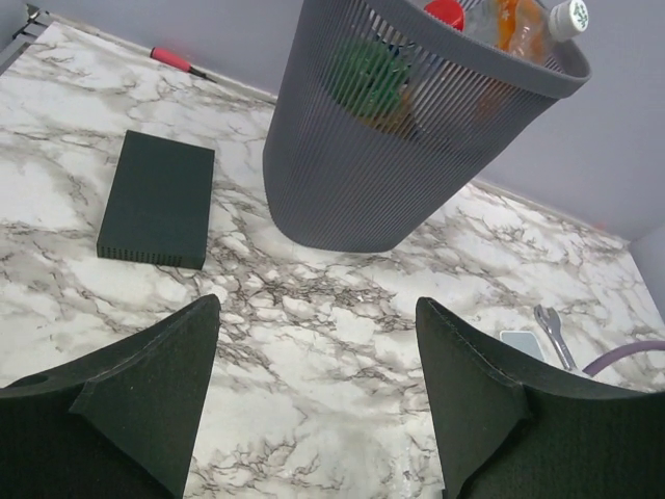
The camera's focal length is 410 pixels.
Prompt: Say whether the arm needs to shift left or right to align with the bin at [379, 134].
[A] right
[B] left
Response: [A] right

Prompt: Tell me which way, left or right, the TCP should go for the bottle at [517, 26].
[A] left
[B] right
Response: [B] right

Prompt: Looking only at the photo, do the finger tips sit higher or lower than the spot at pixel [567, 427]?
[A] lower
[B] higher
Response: [B] higher

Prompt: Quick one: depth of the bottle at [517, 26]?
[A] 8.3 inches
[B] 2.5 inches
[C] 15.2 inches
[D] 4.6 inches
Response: [C] 15.2 inches

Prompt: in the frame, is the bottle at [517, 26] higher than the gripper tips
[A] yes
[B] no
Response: [A] yes

